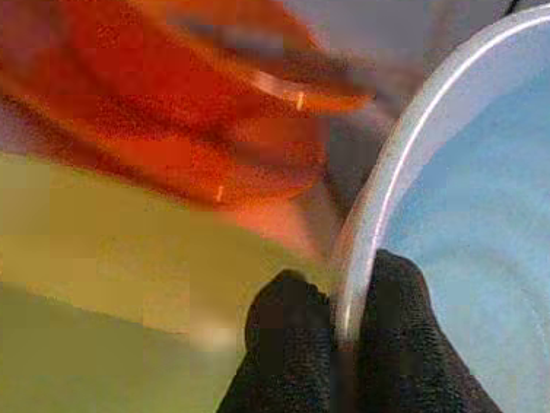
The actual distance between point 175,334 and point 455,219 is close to 0.096 m.
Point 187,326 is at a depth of 0.194 m.
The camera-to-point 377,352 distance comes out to 0.072 m.
